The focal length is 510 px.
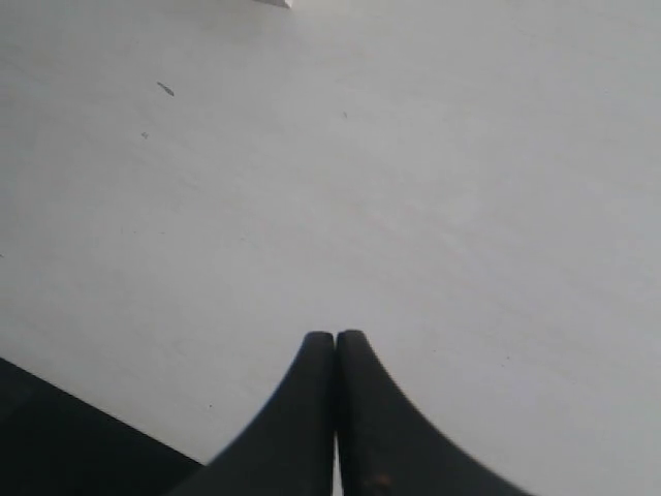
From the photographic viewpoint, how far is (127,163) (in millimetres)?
336

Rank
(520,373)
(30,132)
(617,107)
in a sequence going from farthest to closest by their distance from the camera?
(30,132)
(520,373)
(617,107)

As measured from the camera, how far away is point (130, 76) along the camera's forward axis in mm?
331

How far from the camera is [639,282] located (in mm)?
278

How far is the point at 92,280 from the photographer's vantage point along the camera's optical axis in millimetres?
348

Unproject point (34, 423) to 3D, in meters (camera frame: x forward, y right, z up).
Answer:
(0.366, -0.209, -0.139)

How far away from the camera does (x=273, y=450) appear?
0.071 metres

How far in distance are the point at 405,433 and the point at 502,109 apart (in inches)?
9.71

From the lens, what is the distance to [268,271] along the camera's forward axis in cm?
32.2

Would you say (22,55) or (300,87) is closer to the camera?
(300,87)

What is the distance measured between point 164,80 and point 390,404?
0.295 meters

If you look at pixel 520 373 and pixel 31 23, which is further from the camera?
pixel 31 23

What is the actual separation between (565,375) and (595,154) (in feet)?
0.407

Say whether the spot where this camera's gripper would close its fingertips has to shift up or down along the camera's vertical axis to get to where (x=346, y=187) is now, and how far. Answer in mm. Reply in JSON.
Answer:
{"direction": "up", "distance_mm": 58}

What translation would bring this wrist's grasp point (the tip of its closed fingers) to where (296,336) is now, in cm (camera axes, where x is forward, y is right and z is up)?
(20.1, -2.1, -3.5)

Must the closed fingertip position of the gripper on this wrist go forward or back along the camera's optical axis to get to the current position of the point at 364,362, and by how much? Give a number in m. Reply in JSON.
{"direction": "back", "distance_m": 0.021}

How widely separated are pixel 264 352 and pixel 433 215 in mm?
137

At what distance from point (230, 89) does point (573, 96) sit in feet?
0.649

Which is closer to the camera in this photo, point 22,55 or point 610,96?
point 610,96

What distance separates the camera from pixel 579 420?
29.0 centimetres

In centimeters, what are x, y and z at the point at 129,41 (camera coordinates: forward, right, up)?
(32.9, -12.7, 11.9)

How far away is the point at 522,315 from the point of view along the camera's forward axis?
29.2cm

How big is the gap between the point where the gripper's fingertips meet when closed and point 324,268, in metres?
0.194

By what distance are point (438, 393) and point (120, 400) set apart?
213mm

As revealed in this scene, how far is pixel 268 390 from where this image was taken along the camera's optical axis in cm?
32.8

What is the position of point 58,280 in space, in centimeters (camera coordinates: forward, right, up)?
(35.3, -18.6, -3.6)

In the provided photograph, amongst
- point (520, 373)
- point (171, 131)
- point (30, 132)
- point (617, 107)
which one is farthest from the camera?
point (30, 132)
